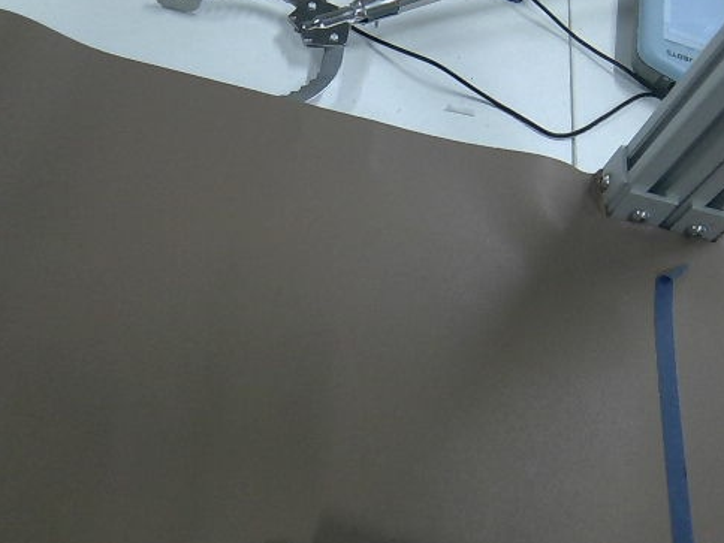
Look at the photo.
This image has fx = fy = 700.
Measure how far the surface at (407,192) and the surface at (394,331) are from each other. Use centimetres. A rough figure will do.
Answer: Approximately 8 centimeters.
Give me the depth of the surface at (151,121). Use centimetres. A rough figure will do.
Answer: Approximately 35 centimeters.
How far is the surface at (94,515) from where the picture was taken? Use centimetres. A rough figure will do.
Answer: Approximately 25 centimeters.
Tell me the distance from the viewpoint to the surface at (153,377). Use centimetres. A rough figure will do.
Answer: Approximately 28 centimeters.
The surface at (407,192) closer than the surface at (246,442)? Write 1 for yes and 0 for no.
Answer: 0
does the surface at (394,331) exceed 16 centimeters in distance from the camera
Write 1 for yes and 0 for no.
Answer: 1
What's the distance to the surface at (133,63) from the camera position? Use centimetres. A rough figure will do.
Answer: Approximately 36 centimeters.
